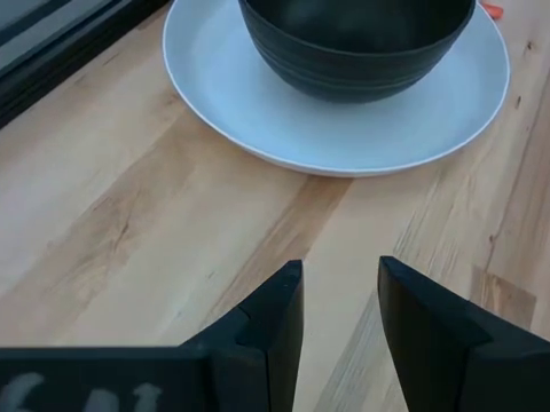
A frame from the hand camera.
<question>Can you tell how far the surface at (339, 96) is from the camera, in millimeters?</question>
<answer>about 228mm</answer>
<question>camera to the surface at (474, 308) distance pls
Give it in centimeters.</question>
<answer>about 7.0cm</answer>
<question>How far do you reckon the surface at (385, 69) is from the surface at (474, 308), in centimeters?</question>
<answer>about 16.1cm</answer>
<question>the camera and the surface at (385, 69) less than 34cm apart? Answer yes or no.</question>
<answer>yes</answer>
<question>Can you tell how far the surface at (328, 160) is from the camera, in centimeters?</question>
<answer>about 24.3cm</answer>
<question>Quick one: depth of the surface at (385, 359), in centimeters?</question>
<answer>about 18.8cm</answer>
